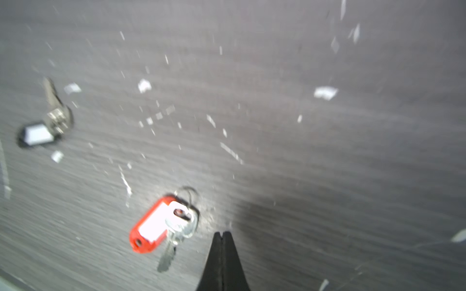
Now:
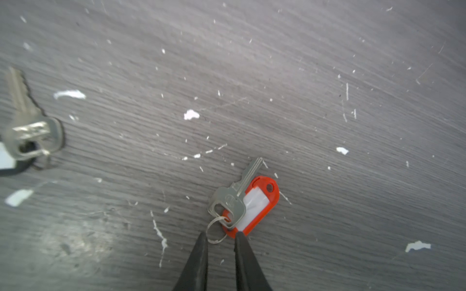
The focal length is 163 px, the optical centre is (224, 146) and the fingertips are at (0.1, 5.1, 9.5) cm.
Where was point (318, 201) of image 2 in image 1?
[278, 160]
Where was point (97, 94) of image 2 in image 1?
[86, 85]
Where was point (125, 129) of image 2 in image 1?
[102, 107]
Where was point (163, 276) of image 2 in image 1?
[129, 213]
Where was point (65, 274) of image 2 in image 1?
[79, 202]
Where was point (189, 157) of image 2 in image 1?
[143, 122]
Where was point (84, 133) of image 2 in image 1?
[81, 114]
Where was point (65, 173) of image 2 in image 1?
[75, 142]
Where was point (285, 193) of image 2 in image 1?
[235, 151]
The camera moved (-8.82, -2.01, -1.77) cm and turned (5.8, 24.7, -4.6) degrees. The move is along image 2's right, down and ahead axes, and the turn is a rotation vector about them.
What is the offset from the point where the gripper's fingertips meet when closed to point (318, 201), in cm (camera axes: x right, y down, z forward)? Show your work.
In image 1: (278, 160)
Lens distortion: small
With the camera's turn undone = (278, 160) rotated by (-5.8, -24.7, 4.6) degrees = (204, 177)
Disparity in x = 204 − 318 = -114 px
Pixels from centre = 204 − 224 = -20 px
Depth = (focal length × move right − pixels from centre × move ahead) ÷ disparity = (163 × (-8.82) − (-20) × (-1.77)) ÷ (-114) = (-1437.66 − 35.4) ÷ (-114) = -1473.06 ÷ (-114) = 12.9 cm
Right of the camera ≈ 7.4 cm
Down from the camera ≈ 4.1 cm
From the fingertips = (right, down, depth) − fingertips = (7.4, 4.1, 12.9) − (0.1, 5.1, 9.5) = (7.3, -1.0, 3.4) cm
Between the fingers? no
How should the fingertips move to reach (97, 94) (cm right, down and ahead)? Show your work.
In image 1: (86, 85)
Lens distortion: small
With the camera's turn undone = (86, 85) rotated by (-5.8, -24.7, 4.6) degrees = (-94, 44)
Disparity in x = -94 − 97 = -191 px
Pixels from centre = -94 − 224 = -318 px
Depth = (focal length × move right − pixels from centre × move ahead) ÷ disparity = (163 × (-8.82) − (-318) × (-1.77)) ÷ (-191) = (-1437.66 − 562.86) ÷ (-191) = -2000.52 ÷ (-191) = 10.5 cm
Right of the camera ≈ -8.2 cm
Down from the camera ≈ -3.1 cm
From the fingertips = (right, down, depth) − fingertips = (-8.2, -3.1, 10.5) − (0.1, 5.1, 9.5) = (-8.3, -8.2, 1.0) cm
Between the fingers? no
